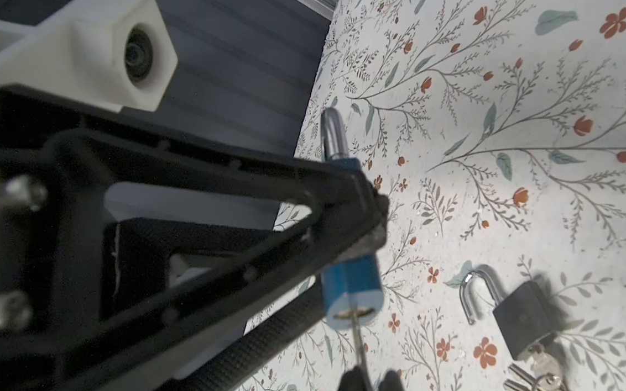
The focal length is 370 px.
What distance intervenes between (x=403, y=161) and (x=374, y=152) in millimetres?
59

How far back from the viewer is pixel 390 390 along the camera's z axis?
0.084m

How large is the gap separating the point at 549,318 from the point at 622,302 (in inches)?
1.34

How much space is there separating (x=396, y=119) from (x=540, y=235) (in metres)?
0.211

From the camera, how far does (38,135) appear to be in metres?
0.086

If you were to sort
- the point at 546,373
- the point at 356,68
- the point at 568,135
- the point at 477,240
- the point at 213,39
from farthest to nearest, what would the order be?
1. the point at 213,39
2. the point at 356,68
3. the point at 477,240
4. the point at 568,135
5. the point at 546,373

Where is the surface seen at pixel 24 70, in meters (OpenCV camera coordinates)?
(-0.081, -0.034, 0.120)

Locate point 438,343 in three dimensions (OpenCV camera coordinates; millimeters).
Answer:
(89, 97, 253)

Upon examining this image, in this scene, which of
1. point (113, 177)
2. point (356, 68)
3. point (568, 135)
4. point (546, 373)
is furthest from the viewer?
point (356, 68)

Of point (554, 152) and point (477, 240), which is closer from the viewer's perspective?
point (554, 152)

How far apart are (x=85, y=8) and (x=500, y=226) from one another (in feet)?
0.761

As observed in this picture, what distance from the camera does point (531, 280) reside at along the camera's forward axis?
20.2 centimetres

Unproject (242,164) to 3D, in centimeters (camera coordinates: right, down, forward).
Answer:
(-1.6, -0.7, 9.1)

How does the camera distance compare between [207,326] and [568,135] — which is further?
[568,135]

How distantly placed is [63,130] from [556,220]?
8.72 inches

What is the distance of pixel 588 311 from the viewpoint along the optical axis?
169mm

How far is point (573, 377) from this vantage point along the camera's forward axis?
16.9cm

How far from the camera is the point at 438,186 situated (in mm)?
297

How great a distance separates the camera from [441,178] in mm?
296

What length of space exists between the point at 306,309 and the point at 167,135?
0.061m

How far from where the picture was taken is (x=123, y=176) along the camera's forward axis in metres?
0.092

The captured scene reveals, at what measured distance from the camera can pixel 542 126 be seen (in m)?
0.218

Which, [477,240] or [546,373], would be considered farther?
[477,240]
